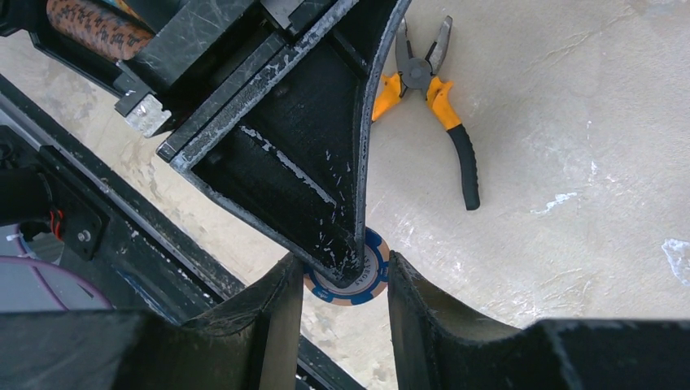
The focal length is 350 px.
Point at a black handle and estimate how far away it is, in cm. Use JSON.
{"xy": [458, 133], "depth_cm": 23.9}
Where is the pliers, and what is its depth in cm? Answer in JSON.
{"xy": [415, 76], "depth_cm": 24.4}
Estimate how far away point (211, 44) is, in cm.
8.8
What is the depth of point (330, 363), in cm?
33.4
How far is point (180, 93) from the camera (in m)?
0.096
